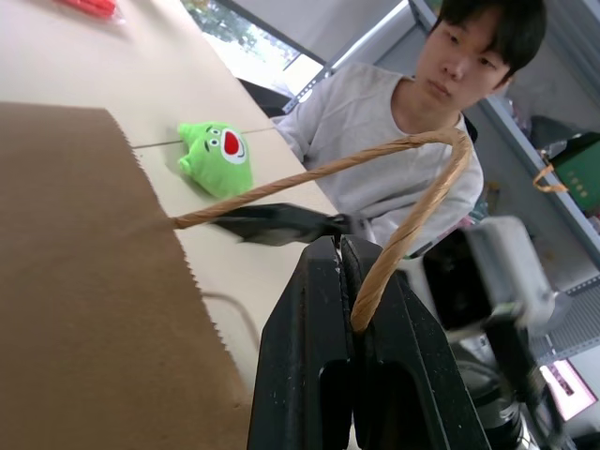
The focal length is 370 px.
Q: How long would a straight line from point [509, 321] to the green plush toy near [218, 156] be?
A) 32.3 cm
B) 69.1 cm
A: A)
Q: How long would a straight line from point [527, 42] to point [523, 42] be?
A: 0.7 cm
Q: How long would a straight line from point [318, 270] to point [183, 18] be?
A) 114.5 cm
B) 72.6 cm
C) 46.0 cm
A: B)
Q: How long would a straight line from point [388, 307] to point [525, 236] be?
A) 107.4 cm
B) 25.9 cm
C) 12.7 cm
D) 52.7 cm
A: C)
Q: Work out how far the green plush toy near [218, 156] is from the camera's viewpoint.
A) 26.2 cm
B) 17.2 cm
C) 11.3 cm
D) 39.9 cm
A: D)
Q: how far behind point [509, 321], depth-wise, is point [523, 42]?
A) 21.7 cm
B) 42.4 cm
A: B)
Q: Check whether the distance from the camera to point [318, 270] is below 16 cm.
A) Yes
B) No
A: A)
